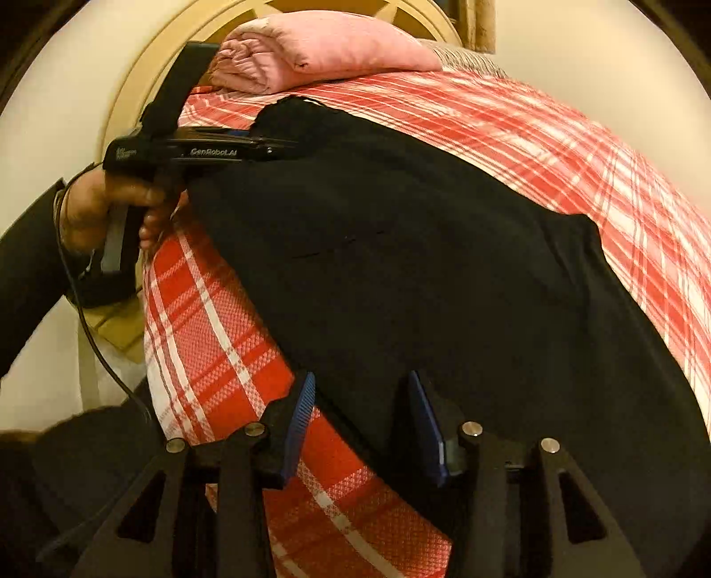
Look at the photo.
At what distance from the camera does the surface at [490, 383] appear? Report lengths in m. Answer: 0.110 metres
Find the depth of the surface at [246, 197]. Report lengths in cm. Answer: 17.3 centimetres
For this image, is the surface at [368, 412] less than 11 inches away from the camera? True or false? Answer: true
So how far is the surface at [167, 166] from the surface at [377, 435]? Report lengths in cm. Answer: 22.0 centimetres
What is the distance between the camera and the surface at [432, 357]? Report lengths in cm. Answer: 12.0 centimetres
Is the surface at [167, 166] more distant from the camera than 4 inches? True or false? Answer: true
